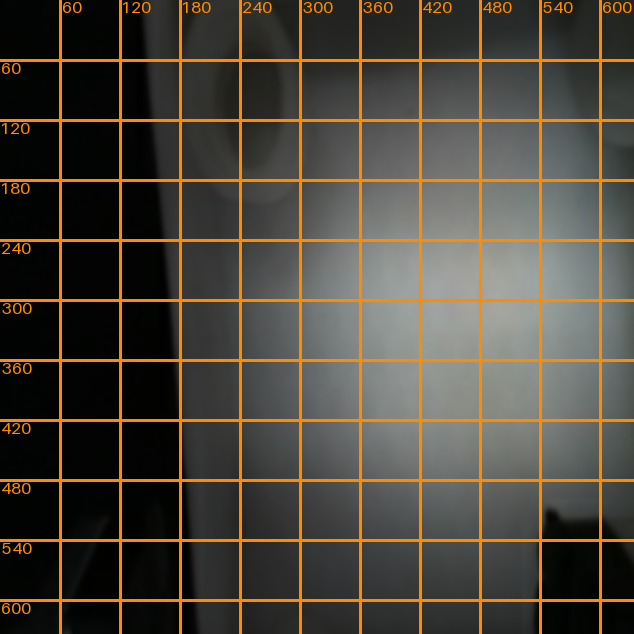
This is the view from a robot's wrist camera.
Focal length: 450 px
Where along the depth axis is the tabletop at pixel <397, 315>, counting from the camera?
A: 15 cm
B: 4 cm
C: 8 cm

A

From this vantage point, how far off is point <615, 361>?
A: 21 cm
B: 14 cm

B

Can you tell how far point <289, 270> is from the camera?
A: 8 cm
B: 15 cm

B

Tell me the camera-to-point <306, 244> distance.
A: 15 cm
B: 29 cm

A

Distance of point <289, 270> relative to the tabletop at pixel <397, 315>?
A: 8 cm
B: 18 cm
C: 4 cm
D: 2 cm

C

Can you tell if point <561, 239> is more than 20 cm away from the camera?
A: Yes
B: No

B

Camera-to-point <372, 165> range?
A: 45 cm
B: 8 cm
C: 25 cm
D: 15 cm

D

